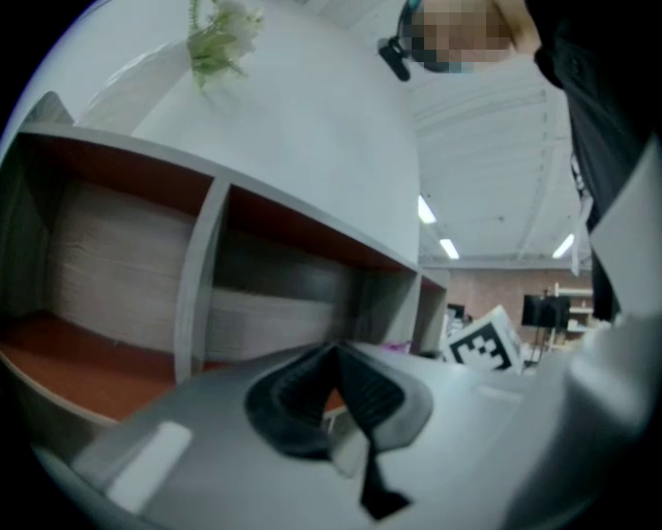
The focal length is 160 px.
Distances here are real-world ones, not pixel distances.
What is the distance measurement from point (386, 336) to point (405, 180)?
0.587m

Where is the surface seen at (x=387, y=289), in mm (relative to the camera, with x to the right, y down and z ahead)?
(113, 50, 309)

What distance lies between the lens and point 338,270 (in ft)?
1.071

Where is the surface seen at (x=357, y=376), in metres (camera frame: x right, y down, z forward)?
(0.014, 0.064, 0.078)

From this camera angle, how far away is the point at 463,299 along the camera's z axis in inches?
149.83

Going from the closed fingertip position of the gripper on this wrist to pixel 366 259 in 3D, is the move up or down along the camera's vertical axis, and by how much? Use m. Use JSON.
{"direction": "up", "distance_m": 0.063}

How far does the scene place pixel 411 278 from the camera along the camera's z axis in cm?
27.0

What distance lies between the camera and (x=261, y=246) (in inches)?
9.19

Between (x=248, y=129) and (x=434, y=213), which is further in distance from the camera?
(x=434, y=213)

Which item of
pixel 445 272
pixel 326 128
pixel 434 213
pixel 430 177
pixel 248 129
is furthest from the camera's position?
pixel 434 213

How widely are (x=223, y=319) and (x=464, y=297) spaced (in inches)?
219.19

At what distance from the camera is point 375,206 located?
412mm

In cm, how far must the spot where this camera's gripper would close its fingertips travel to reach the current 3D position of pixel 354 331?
26.4

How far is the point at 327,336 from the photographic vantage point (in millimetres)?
305

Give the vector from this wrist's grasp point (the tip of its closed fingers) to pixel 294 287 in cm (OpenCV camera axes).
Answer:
(-7.5, -1.5, 15.7)

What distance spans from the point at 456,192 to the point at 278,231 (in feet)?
9.053

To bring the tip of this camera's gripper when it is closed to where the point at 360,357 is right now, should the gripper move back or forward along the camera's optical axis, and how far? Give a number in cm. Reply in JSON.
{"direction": "back", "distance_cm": 2.9}

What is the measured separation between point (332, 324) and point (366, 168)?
16.42 inches

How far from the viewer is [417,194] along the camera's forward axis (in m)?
0.627

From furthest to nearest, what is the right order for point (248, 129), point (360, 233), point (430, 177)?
point (430, 177) → point (248, 129) → point (360, 233)

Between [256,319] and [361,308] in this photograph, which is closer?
[256,319]

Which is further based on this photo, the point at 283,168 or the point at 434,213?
the point at 434,213

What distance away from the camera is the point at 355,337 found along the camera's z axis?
1.121 feet

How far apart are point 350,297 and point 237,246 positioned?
24.7 centimetres

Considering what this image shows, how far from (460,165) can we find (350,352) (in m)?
2.430

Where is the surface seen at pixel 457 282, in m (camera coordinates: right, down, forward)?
(3.917, 0.530, 4.092)

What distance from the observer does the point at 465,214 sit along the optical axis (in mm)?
2255
